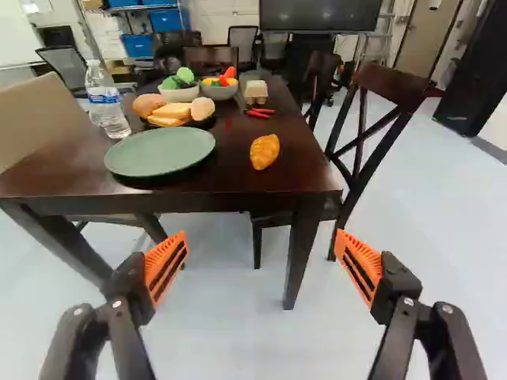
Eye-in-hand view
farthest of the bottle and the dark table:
The bottle.
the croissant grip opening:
7.0 centimetres.
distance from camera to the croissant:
41.1 centimetres.
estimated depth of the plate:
45.4 centimetres.
